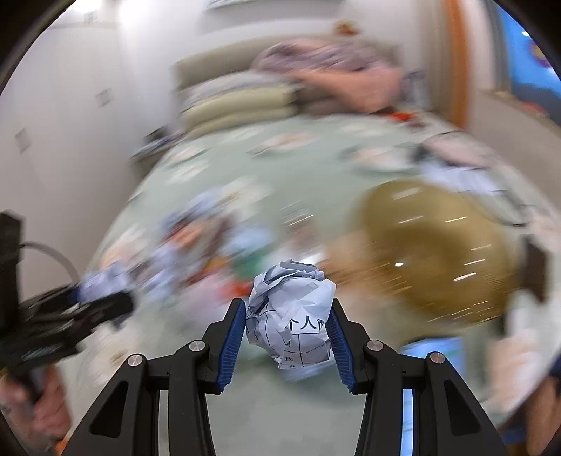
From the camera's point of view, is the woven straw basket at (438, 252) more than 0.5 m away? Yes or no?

no

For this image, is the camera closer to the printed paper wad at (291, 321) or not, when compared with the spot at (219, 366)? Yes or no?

no

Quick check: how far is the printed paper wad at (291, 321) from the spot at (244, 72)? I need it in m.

Just about 1.652 m.

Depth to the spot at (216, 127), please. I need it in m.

It's 0.974 m away.

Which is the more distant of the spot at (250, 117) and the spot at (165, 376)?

The spot at (250, 117) sits farther back.

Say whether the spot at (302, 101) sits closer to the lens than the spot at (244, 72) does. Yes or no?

yes

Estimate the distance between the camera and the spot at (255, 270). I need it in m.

Depth: 0.277 m.

